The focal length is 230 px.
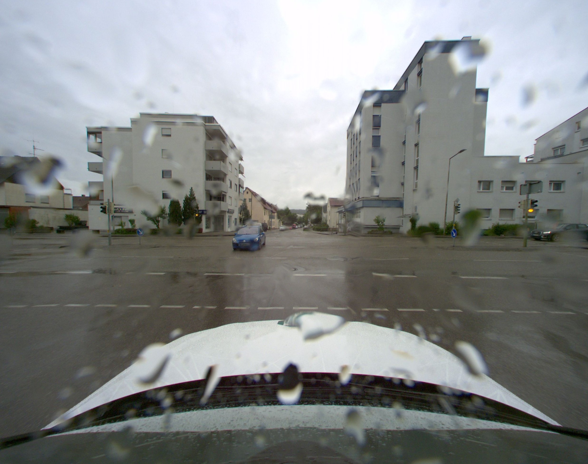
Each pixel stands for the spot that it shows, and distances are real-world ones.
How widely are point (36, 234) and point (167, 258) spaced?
26768 millimetres

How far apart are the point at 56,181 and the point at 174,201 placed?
2490 centimetres

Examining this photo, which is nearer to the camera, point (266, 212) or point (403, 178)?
point (403, 178)

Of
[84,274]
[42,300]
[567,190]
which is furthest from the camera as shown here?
[567,190]

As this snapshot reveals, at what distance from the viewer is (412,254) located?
1255cm

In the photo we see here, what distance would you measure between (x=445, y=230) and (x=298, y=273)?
2313cm

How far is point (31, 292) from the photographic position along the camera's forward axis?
616 cm

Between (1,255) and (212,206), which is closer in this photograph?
(1,255)

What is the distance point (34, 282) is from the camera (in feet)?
23.9

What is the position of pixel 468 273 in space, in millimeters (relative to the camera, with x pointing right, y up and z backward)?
(6229, -1473, -8252)

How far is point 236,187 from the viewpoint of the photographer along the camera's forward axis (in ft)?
141

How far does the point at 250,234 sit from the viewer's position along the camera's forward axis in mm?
14731

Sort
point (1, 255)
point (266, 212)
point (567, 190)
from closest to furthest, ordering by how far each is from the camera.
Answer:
point (1, 255) < point (567, 190) < point (266, 212)

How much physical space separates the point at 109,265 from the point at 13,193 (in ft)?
122

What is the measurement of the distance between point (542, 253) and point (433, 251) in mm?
5485

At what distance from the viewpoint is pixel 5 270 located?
9.21 m

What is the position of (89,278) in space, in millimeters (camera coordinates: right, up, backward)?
(-6905, -1532, -7727)

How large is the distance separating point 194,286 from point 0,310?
378 cm

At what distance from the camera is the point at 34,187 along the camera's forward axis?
1324 inches

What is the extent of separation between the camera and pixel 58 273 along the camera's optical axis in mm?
8521

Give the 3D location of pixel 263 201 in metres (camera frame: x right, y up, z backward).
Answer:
(-8.67, 8.55, -64.99)

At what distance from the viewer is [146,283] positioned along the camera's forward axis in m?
7.01

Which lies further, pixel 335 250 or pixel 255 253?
pixel 335 250
